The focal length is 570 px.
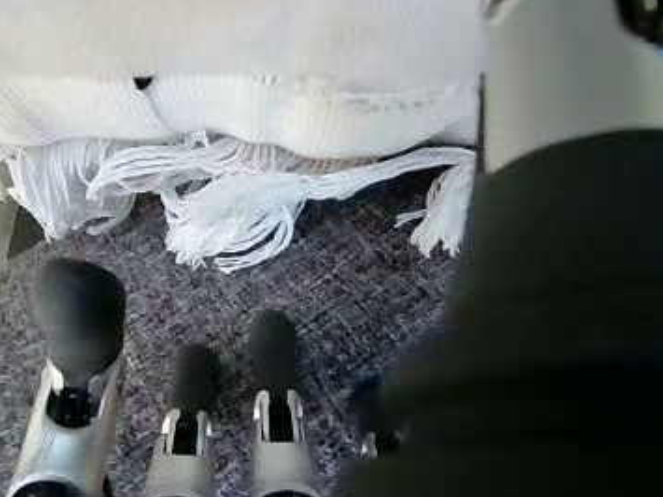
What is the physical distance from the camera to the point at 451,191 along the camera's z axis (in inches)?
6.42

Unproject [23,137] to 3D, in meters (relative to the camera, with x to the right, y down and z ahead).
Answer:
(-0.100, -0.037, 0.175)

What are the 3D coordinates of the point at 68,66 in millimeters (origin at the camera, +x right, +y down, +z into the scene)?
(-70, -49, 144)

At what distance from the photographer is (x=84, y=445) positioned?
105 millimetres

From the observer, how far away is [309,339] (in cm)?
16.0

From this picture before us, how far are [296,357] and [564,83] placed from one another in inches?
4.46

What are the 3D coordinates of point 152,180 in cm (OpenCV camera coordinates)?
(-5.8, -2.2, 18.1)

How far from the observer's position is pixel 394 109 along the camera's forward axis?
0.143m

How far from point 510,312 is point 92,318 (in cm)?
6.8

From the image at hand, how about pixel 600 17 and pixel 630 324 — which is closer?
pixel 630 324

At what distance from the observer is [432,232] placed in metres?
0.164

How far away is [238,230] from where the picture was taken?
0.594 ft

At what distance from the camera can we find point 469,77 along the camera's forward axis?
0.446 feet

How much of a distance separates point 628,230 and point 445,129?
107mm

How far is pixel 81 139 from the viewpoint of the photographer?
0.178 m

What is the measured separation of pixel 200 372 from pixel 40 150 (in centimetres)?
9.5

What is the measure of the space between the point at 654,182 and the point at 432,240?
0.114 meters

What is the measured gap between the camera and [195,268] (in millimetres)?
196

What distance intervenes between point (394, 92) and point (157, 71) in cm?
6.0
